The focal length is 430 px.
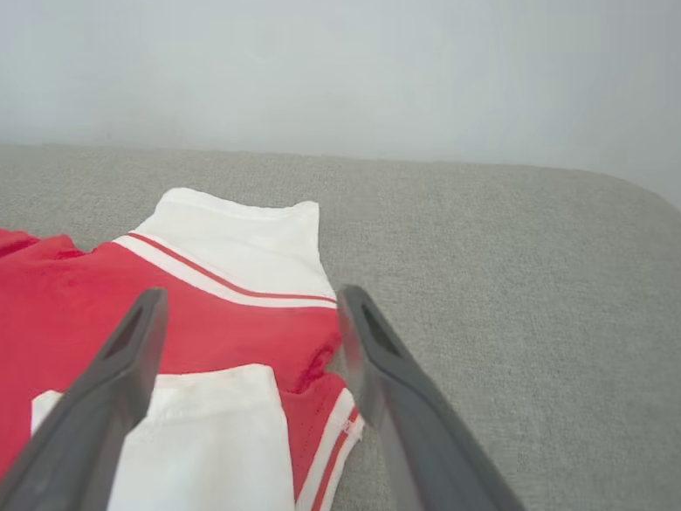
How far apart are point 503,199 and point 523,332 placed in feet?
0.467

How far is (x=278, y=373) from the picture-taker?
0.201 m

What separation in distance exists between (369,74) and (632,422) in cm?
41.5

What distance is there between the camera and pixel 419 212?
1.126 feet

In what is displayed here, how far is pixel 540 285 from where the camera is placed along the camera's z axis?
29.5cm

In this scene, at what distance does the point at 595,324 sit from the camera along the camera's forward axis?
0.905 ft

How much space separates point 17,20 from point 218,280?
0.469 metres

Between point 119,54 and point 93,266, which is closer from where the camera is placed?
point 93,266

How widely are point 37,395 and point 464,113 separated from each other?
1.674 feet

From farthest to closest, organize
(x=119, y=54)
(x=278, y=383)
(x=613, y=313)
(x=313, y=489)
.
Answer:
1. (x=119, y=54)
2. (x=613, y=313)
3. (x=278, y=383)
4. (x=313, y=489)

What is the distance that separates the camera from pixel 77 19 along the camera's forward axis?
46.1 cm

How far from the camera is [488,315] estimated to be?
0.268 m

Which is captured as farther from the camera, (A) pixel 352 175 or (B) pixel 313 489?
(A) pixel 352 175

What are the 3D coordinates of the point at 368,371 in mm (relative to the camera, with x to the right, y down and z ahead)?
(5, 23, 87)

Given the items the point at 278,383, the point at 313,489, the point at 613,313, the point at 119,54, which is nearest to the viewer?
the point at 313,489

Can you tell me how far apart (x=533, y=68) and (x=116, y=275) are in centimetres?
47.7

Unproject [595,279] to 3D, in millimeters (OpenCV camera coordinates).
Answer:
(164, 17, 308)

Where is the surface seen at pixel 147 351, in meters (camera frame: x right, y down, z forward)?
(-0.041, 0.020, 0.085)

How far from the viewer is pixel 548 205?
0.373 m

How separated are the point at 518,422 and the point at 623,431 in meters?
0.052

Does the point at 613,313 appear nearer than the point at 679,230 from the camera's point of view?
Yes

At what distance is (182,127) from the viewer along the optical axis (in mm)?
544

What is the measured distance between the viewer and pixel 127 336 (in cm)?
8.6
